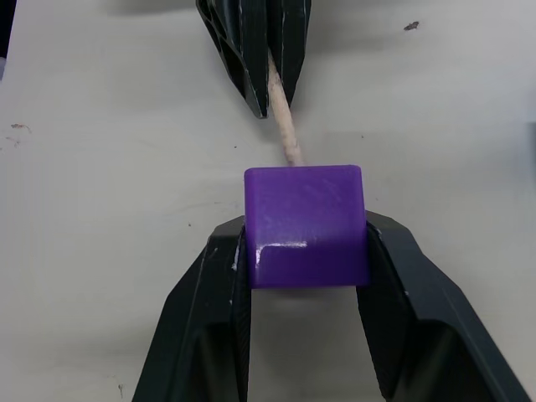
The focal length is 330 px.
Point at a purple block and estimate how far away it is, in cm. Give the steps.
Position in the image: (306, 221)
Edges: (304, 166), (307, 286)
Size in pixels = √((307 - 304)² + (286 - 166)²) = 120 px
Actual size ≈ 2.9 cm
Distance from the camera = focal length · actual size / size in pixels = 330 · 2.9 / 120 = 8.0 cm
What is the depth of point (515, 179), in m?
0.111
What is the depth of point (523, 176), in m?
0.112
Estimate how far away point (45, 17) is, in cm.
13.7
